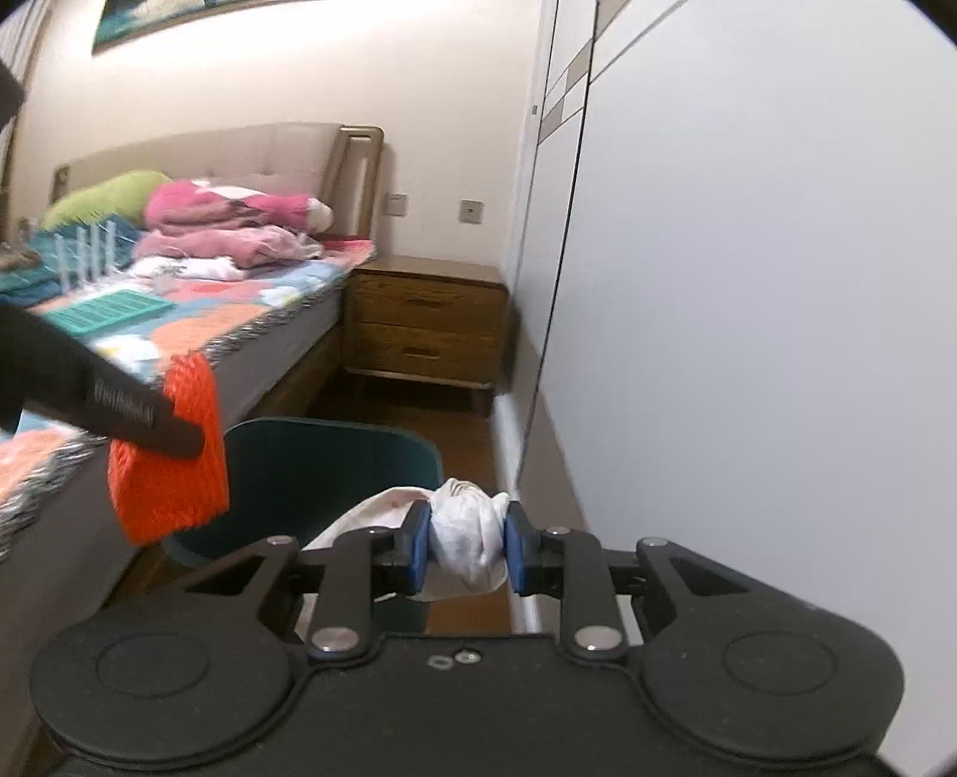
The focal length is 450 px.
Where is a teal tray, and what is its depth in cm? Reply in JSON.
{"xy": [101, 317], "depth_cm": 53.9}
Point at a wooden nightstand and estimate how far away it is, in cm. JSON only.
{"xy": [420, 319], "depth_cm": 131.5}
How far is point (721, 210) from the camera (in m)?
0.28
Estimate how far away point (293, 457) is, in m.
0.45
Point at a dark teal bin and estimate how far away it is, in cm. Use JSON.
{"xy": [297, 473], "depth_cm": 45.4}
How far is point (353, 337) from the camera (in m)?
1.33
